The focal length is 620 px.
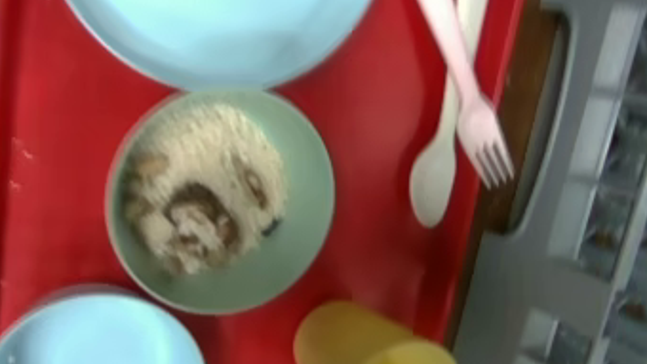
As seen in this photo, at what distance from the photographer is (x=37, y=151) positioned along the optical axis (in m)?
0.31

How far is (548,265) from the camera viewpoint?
1.325ft

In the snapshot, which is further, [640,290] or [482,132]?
[640,290]

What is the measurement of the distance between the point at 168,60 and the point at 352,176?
0.448 ft

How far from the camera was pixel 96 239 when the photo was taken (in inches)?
13.00

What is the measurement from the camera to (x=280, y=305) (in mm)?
390

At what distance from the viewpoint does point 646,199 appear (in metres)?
0.36

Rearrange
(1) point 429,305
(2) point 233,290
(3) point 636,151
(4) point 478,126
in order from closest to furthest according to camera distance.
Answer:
(2) point 233,290, (3) point 636,151, (4) point 478,126, (1) point 429,305

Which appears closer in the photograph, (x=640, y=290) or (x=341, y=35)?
(x=341, y=35)

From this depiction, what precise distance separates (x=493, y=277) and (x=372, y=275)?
0.09 metres

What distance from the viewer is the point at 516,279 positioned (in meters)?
0.42

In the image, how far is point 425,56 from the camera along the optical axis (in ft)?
1.29

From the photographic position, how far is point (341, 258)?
1.314 ft

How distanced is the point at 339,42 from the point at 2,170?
0.631ft

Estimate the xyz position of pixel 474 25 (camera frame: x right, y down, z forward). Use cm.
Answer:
(9.0, -9.5, 39.5)

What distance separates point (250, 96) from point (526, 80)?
0.20 metres

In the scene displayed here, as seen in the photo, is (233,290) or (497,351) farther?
(497,351)

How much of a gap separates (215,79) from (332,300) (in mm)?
164

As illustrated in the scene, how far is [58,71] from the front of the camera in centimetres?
30.3

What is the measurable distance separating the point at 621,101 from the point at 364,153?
14.8 cm

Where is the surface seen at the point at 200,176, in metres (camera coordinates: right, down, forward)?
(-0.068, -0.003, 0.333)

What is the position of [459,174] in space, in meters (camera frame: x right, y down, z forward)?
(0.086, -0.005, 0.417)

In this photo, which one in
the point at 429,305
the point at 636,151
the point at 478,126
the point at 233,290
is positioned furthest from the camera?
the point at 429,305
